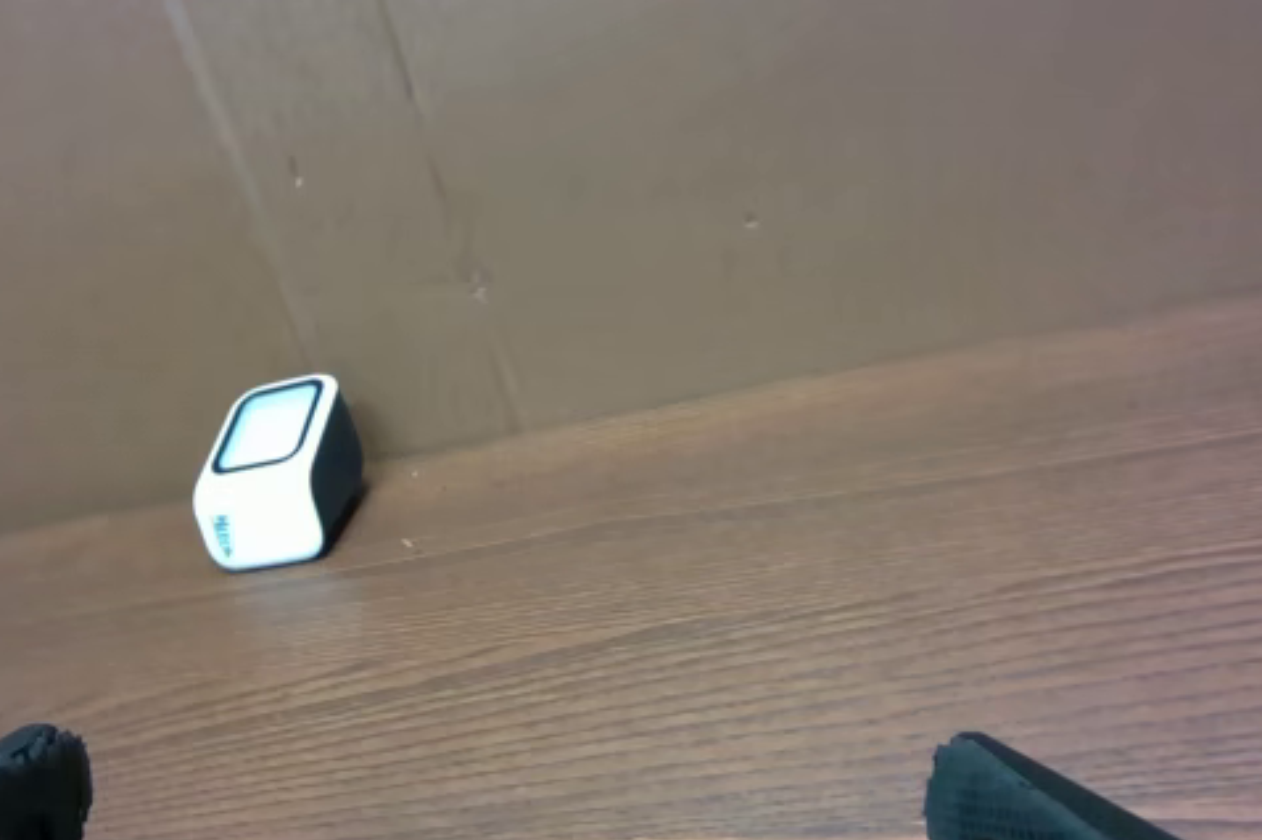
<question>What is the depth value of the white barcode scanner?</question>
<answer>~55.5cm.</answer>
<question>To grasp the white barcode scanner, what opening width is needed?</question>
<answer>~11.8cm.</answer>
